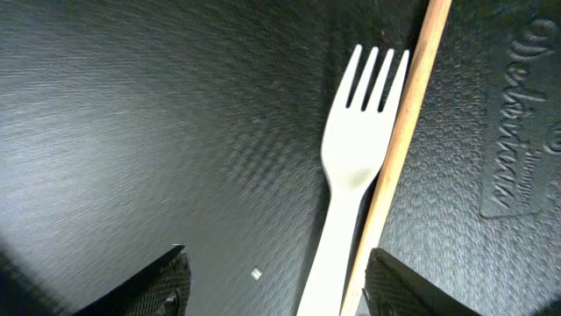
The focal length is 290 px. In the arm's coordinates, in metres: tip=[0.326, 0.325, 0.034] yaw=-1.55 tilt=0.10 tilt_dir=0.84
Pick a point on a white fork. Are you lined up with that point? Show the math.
White fork: pixel (357, 134)
Going straight down, the gripper lands at: (283, 204)
Gap right in the image ≈ 0.029 m
Gap up in the image ≈ 0.035 m
Image right, in the arm's axes = (cos(yaw), sin(yaw)) = (cos(-1.55), sin(-1.55)) = (0.021, -1.000)
Image up, in the arm's axes = (-sin(yaw), cos(yaw)) = (1.000, 0.021)
Move = gap right × image right + gap up × image up = 0.029 × (0.021, -1.000) + 0.035 × (1.000, 0.021) = (0.036, -0.028) m
Target = tip + move = (0.326, 0.325) + (0.036, -0.028) = (0.362, 0.297) m
Length of the move = √(0.036² + (-0.028)²) = 0.046 m
Lined up (within 0.02 m)? 0.046 ≥ 0.02, so no
